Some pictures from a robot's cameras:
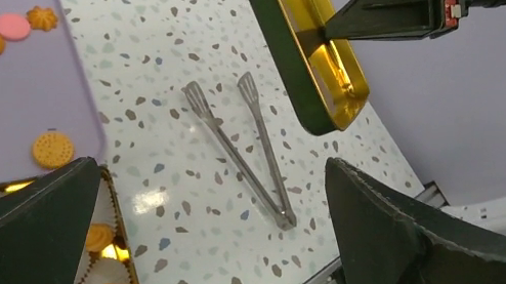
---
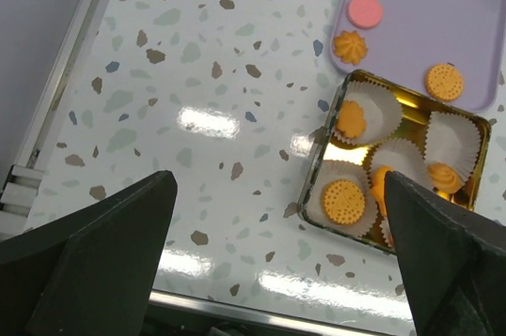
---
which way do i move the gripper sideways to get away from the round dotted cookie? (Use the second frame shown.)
Left
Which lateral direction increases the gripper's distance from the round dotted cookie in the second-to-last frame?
Right
